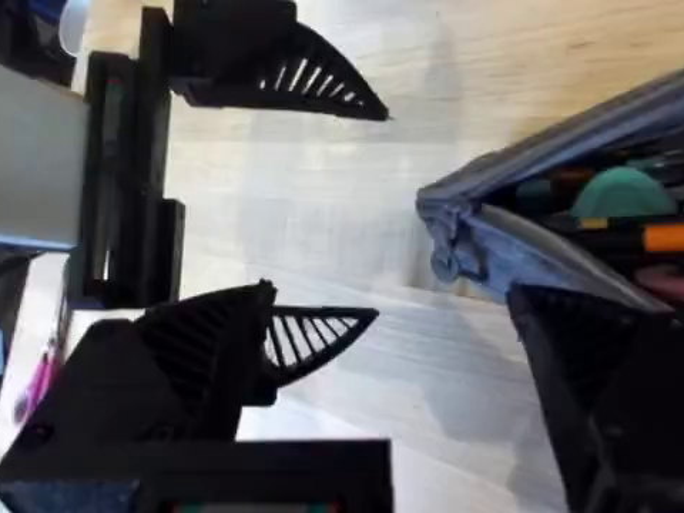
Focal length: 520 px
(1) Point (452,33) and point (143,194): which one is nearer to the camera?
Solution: point (143,194)
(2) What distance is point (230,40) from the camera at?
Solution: 229 mm
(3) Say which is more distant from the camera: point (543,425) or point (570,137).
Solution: point (543,425)
